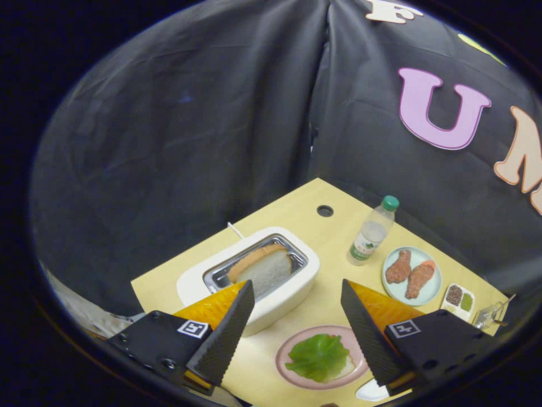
The pale yellow table seen at (301, 218) is how far from the brown crust seen at (250, 260)? 37.2 cm.
what depth is the light blue round plate seen at (410, 297) at 30.2 cm.
Tell me how far into the scene the green cap seen at (390, 203) sits, measured from the camera. 28.3 cm.
Give me the direct distance from the round pink plate seen at (291, 342) to the light blue round plate seen at (410, 297). 31.5 cm.
Find the depth of the brown crust seen at (250, 260). 21.8 cm.
